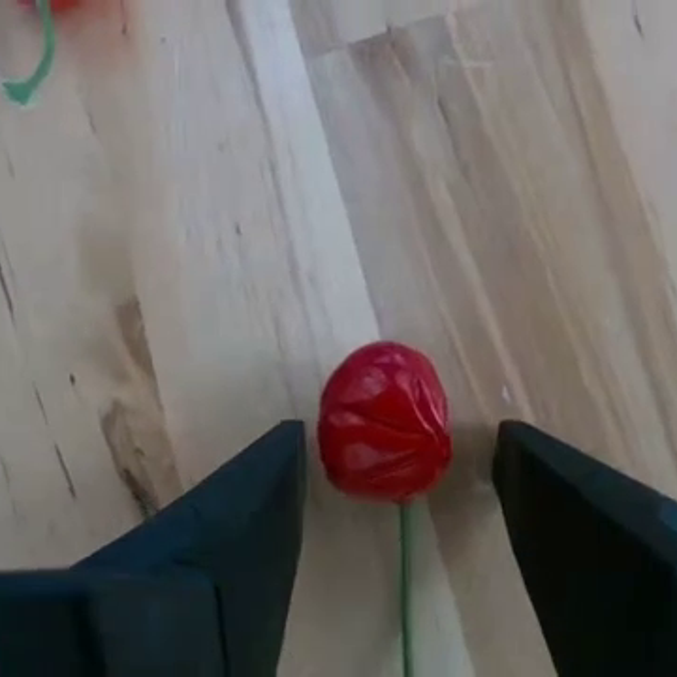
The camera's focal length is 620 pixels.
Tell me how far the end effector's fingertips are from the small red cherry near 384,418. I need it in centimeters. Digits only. 1.5
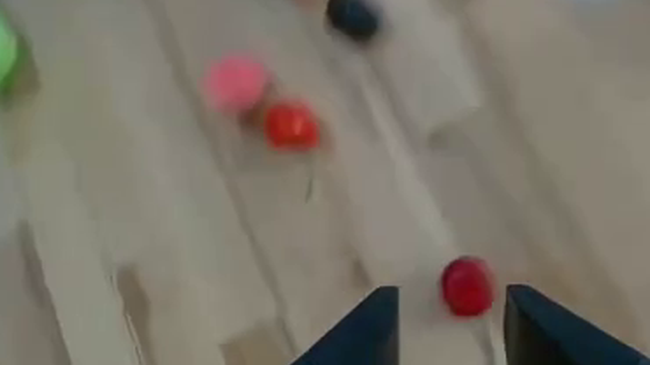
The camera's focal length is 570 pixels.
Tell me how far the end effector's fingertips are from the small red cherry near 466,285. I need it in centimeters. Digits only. 14.0
